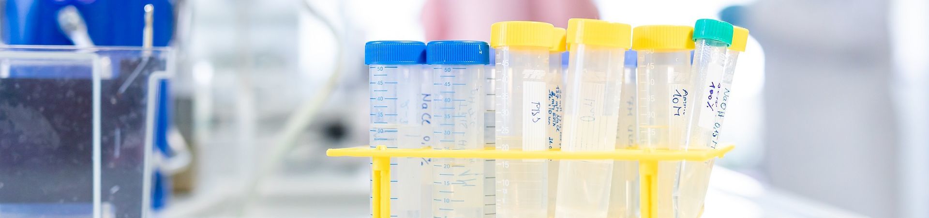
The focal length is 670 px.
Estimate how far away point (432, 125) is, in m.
0.392
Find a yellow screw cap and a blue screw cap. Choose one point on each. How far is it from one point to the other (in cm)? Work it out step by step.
Yellow screw cap: pixel (598, 33), depth ~ 36.2 cm
Blue screw cap: pixel (457, 52), depth ~ 37.6 cm
Difference across the image ~ 7.7 cm
Depth difference = 37.6 - 36.2 = 1.4 cm
Total distance = sqrt(difference across the image**2 + depth difference**2) = sqrt(7.7**2 + 1.4**2) = 7.8 cm
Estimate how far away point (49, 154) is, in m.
0.408
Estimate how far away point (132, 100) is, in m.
0.433
